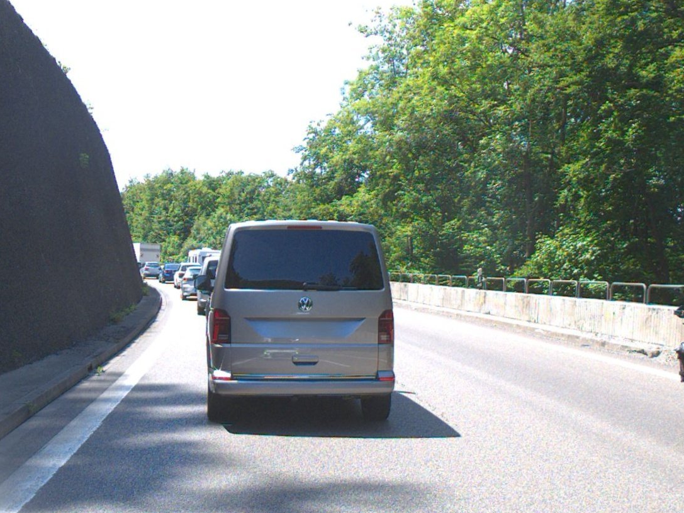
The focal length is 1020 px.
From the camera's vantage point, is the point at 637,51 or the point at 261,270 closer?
the point at 261,270

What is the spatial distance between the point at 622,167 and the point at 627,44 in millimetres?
4416

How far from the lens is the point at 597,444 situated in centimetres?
944

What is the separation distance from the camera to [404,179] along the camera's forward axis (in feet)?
202

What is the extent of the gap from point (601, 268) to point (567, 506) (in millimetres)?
30839

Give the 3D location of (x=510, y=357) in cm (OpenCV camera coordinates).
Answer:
(299, 171, 1827)

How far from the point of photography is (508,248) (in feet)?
140

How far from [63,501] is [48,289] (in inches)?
411

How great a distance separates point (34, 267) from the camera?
16002mm

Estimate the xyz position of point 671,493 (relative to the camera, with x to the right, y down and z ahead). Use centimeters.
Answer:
(231, 158, 728)

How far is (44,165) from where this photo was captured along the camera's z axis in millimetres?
19954

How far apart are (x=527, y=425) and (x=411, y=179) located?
49.0m

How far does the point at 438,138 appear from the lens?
173 ft

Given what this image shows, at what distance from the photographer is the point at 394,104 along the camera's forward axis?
50.8 meters

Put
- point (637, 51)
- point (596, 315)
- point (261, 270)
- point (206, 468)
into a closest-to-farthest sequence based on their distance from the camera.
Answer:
point (206, 468)
point (261, 270)
point (596, 315)
point (637, 51)

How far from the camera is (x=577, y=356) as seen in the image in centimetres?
1854

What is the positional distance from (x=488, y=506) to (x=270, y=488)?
60.3 inches

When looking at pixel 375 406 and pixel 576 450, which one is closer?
pixel 576 450

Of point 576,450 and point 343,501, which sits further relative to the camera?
point 576,450

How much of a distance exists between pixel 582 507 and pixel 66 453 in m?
4.17

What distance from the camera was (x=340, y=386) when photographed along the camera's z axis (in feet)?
30.9

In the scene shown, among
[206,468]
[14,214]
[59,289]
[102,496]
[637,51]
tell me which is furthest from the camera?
[637,51]

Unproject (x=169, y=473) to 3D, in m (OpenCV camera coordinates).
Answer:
(-1.32, 1.58, 7.69)
